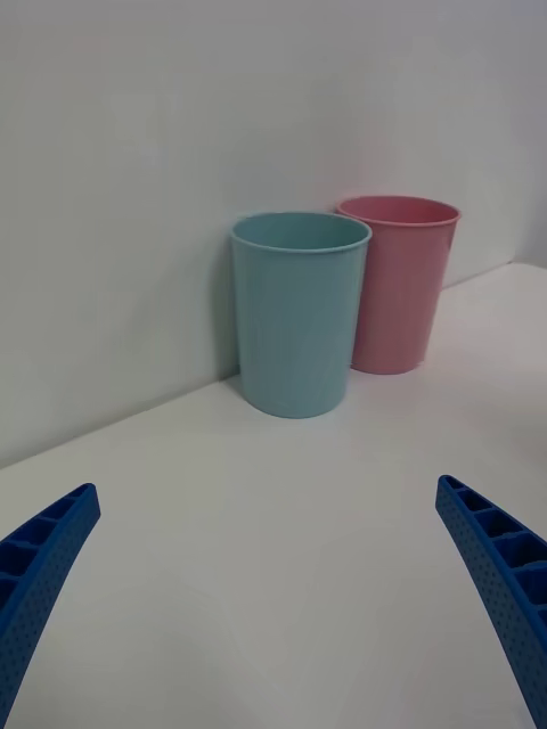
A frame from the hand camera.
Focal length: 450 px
Point to the light blue bin, then give the depth in cm. Format: JSON Answer: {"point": [300, 312], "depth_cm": 49.6}
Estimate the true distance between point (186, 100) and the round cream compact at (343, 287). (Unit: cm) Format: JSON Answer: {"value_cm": null}
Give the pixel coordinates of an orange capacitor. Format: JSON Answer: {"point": null}
Point (500, 38) or point (356, 529), farther from camera? Format: JSON Answer: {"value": "point (500, 38)"}
Pick the farther one: point (484, 702) or point (40, 180). Format: JSON Answer: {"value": "point (40, 180)"}
